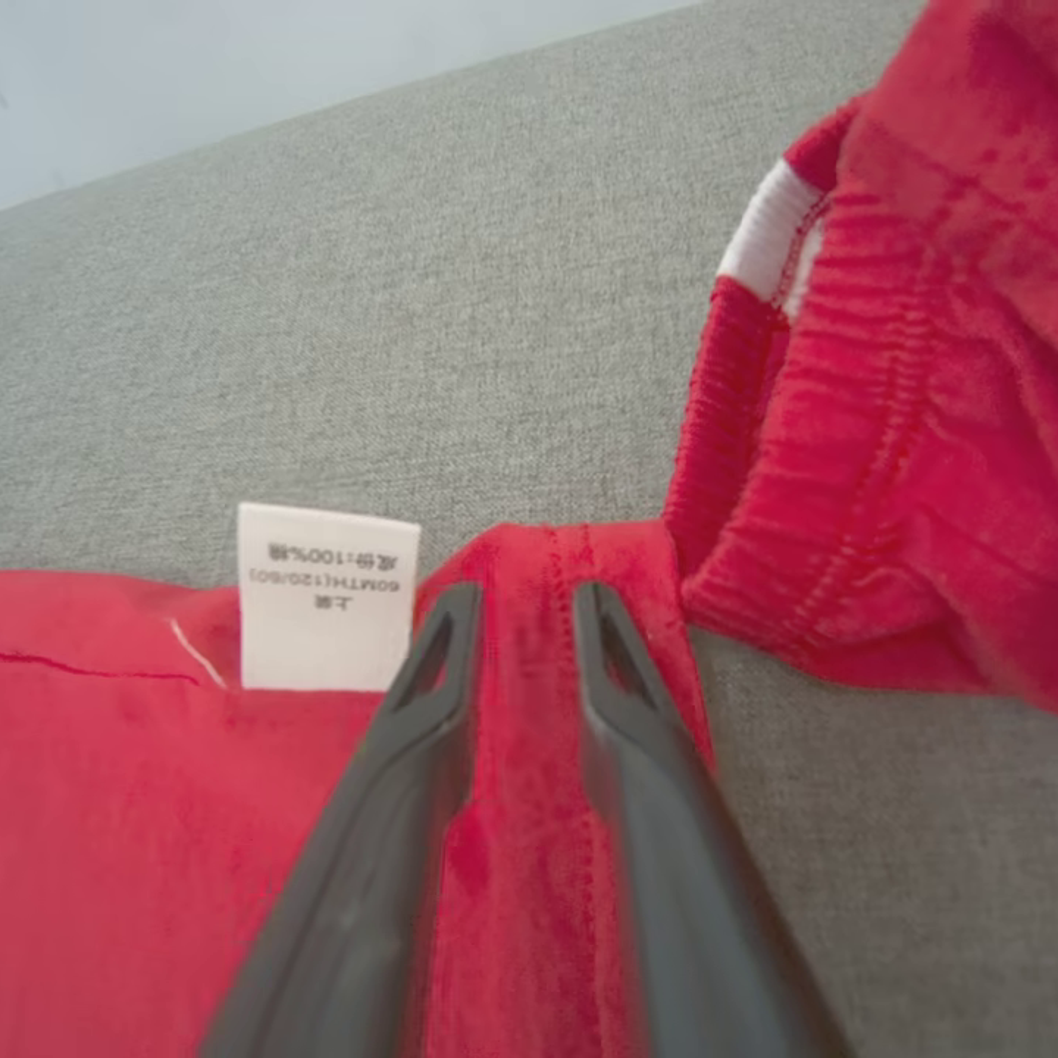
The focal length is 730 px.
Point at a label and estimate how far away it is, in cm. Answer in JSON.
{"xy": [328, 563], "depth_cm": 10.7}
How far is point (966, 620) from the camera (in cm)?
8.3
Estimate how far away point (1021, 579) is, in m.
0.08
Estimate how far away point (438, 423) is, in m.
0.15
